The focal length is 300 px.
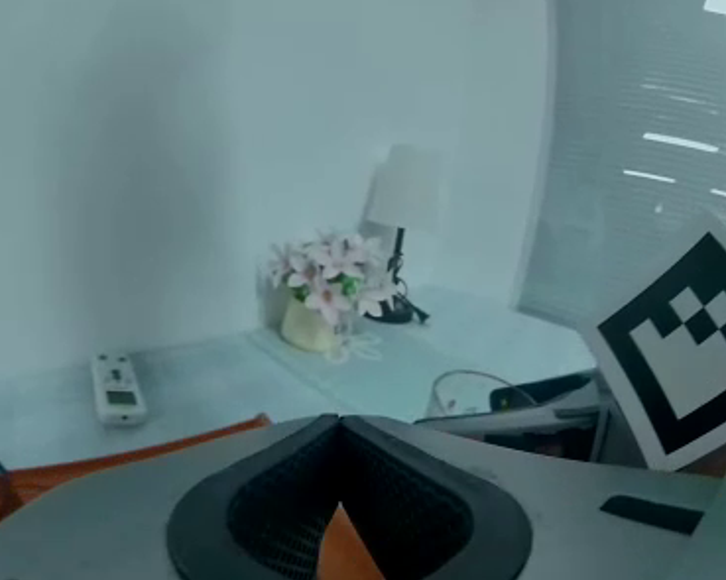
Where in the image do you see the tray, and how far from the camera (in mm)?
(121, 455), 138 mm

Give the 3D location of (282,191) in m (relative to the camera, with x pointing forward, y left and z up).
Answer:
(0.461, 0.131, 0.162)

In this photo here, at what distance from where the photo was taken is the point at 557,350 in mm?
628

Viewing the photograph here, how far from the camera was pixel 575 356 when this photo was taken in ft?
1.99

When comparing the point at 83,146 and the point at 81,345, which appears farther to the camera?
the point at 81,345

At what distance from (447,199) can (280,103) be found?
2.289 feet

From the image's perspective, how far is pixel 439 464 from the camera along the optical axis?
0.243 feet

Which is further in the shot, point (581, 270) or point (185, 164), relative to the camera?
point (581, 270)

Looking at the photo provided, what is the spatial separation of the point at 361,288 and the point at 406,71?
561mm

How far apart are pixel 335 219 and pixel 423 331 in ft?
0.98

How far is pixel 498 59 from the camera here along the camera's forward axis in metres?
0.79

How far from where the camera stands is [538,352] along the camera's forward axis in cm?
60.2

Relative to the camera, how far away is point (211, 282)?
16.17 inches

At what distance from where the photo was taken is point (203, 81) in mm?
305

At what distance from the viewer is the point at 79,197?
0.24 meters

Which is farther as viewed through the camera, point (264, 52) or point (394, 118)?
point (394, 118)

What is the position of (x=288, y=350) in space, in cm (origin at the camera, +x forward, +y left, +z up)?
(45.6, 11.7, -9.8)

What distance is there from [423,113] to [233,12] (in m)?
0.55
